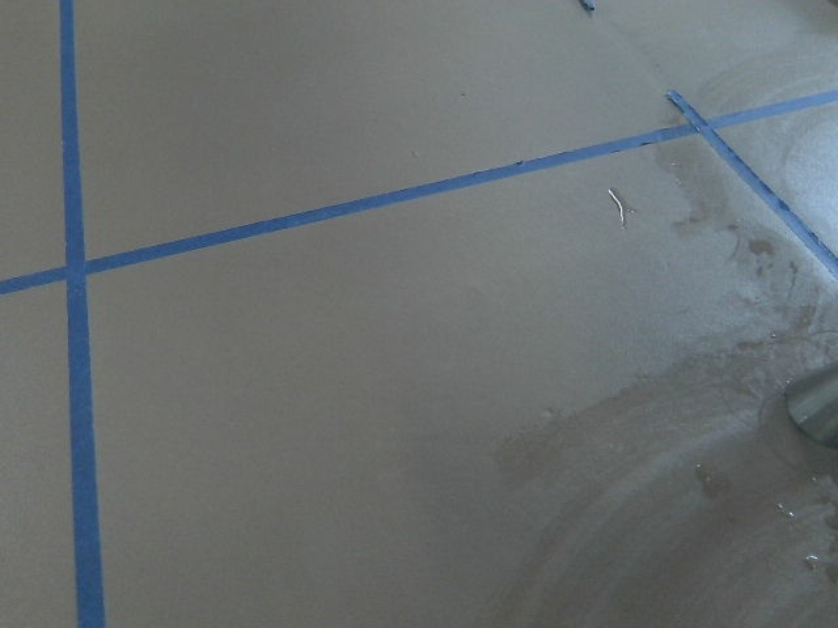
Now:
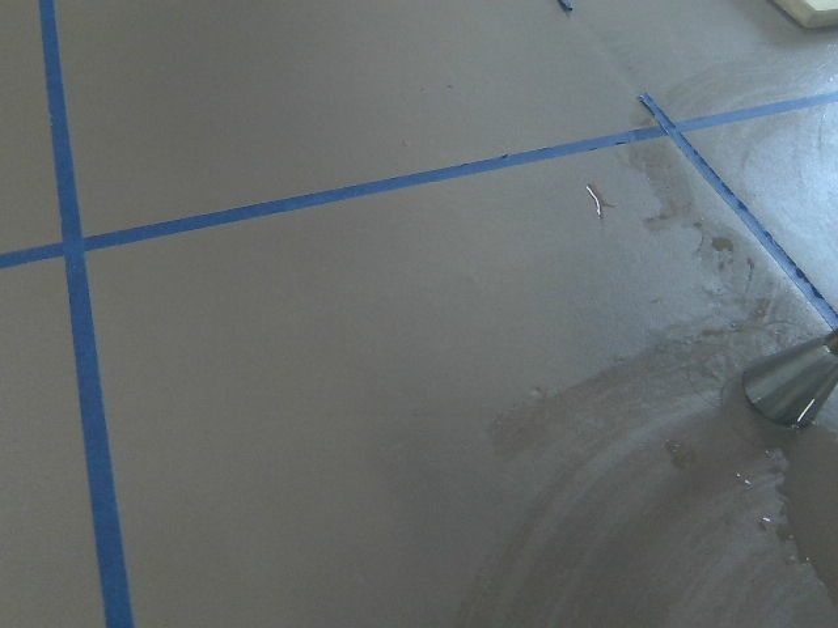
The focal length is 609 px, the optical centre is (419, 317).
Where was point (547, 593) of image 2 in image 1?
out of view
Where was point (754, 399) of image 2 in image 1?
[800, 419]
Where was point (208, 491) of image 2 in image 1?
[194, 521]
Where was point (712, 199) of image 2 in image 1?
[749, 199]
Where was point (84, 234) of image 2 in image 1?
[87, 258]
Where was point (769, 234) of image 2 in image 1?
[814, 235]
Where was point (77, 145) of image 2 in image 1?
[86, 170]
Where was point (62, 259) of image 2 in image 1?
[63, 283]
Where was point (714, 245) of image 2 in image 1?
[751, 248]
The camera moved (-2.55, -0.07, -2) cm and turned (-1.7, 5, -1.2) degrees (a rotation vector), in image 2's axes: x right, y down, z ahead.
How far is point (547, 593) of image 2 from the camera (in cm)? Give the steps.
Same point in image 1: out of view, so can't triangulate
Depth ≈ 26.1 cm
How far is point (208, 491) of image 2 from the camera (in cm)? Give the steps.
Same point in image 1: (194, 521)
Lens distortion: small
Without the rotation = (194, 521) rotated by (1.7, -5, 1.2) degrees = (130, 503)
Shift in x = 130 − 208 = -78 px
Pixels from centre = 130 − 419 = -289 px
Depth = (focal length × move right − pixels from centre × move ahead) ÷ shift = (609 × (-2.55) − (-289) × (-2)) ÷ (-78) = (-1552.95 − 578) ÷ (-78) = -2130.95 ÷ (-78) = 27.3 cm
